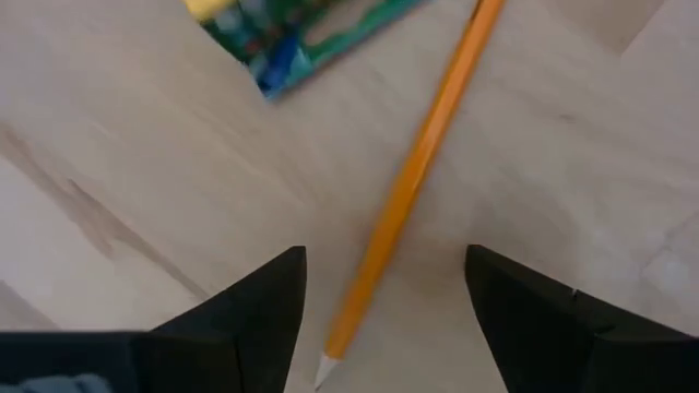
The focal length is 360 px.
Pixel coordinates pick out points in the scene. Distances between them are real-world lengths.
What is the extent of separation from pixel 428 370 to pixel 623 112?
0.099 meters

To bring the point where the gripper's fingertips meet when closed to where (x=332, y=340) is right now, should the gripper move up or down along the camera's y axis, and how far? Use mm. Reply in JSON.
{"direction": "down", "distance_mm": 27}

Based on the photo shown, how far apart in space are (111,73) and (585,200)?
0.528 ft

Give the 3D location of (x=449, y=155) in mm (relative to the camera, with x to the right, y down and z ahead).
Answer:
(31, -13, 110)

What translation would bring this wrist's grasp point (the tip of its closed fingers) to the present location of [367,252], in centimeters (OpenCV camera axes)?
(-0.5, -0.1, 0.2)

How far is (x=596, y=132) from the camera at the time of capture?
0.344ft

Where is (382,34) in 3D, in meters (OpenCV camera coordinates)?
(0.010, -0.052, 0.110)

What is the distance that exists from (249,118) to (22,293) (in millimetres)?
108

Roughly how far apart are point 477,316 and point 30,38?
0.175 metres

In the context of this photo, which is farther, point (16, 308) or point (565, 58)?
point (16, 308)

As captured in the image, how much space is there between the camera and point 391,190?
0.112 m

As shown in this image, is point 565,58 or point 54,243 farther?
point 54,243

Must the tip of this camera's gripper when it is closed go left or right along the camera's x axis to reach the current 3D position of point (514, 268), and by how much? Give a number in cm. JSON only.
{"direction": "right", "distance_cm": 3.0}

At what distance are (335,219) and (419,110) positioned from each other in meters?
0.044

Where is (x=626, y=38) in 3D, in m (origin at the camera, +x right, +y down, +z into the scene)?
(0.081, -0.047, 0.103)

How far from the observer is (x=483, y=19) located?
10.4cm

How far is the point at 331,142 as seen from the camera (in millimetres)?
114

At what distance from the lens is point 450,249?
0.111 meters

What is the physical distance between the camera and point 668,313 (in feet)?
0.344

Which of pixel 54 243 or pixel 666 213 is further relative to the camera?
pixel 54 243

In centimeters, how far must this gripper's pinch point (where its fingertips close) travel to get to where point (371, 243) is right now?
0.6

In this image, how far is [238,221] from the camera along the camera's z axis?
118 mm

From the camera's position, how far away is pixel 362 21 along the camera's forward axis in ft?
0.352

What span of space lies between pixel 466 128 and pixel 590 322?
65 millimetres

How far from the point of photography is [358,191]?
0.372 ft
